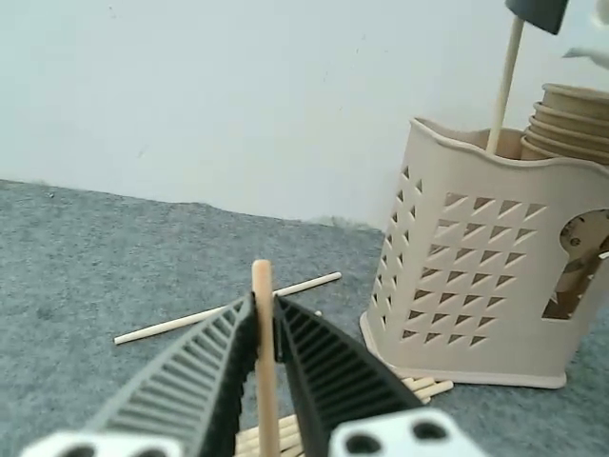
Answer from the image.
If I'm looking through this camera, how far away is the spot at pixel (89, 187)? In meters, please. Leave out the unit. 0.529
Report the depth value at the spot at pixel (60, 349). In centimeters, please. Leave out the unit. 28.6
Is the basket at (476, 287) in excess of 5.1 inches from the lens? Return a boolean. true
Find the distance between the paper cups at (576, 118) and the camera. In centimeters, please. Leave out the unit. 25.6
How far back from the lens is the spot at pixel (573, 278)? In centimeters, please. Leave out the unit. 27.5
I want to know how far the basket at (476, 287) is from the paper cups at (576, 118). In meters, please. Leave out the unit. 0.116
